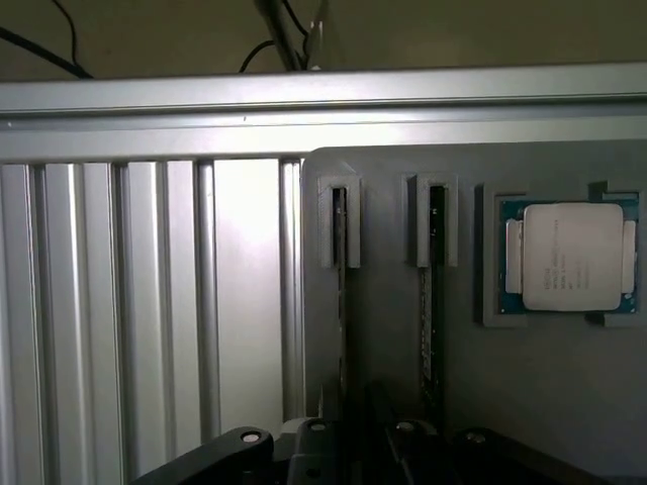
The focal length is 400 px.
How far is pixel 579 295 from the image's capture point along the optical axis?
152 millimetres

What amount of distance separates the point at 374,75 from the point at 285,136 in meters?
0.048

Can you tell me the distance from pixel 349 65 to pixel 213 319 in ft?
3.179

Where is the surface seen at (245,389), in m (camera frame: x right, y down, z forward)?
(-0.037, 0.068, 0.189)

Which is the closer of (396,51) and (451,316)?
(451,316)

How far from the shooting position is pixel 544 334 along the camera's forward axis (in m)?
0.166

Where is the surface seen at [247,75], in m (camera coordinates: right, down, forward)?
(-0.034, -0.078, 0.179)

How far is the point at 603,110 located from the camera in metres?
0.170

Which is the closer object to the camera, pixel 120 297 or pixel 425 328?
pixel 425 328

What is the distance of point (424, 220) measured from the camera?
14.9 cm

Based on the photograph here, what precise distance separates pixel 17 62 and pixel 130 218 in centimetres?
125.8

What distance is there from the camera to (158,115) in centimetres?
18.6

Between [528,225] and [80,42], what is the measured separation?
4.235ft

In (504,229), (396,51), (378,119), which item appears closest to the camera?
(504,229)

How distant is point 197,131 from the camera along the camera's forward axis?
7.21 inches

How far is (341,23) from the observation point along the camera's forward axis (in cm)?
101.4

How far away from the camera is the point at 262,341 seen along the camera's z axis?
0.188 meters

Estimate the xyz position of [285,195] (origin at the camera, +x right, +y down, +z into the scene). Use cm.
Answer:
(-1.7, -2.4, 18.5)

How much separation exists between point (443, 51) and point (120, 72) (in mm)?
849

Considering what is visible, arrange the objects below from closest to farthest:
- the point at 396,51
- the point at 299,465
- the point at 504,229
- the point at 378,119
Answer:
1. the point at 299,465
2. the point at 504,229
3. the point at 378,119
4. the point at 396,51

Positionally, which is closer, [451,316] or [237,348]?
[451,316]

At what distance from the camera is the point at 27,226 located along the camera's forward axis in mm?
192

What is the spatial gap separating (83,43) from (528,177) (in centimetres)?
127.2
